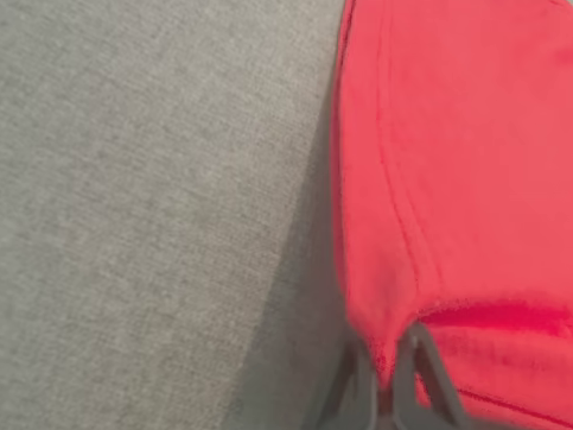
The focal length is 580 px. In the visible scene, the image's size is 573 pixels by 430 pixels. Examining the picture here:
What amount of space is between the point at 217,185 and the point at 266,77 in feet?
0.16

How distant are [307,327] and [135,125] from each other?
2.68 inches

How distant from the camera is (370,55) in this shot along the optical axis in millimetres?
211

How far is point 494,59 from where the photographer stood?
0.25 metres

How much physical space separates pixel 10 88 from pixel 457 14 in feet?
0.62

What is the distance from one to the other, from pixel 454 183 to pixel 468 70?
2.93 inches

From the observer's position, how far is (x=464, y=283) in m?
0.15

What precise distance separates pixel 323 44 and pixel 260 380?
0.13 meters

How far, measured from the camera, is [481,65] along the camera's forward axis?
0.24 m

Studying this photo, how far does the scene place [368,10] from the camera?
233 millimetres

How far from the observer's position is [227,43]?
0.637 feet

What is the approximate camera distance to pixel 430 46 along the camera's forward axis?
234 mm

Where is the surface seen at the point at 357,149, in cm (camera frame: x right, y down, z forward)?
(2.1, -1.9, 17.5)

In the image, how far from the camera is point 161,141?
0.530 ft

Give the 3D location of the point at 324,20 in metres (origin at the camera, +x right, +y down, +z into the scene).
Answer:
(0.014, -0.072, 0.226)

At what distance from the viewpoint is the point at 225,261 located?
0.488 ft

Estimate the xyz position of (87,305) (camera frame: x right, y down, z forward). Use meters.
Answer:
(-0.041, 0.019, 0.131)
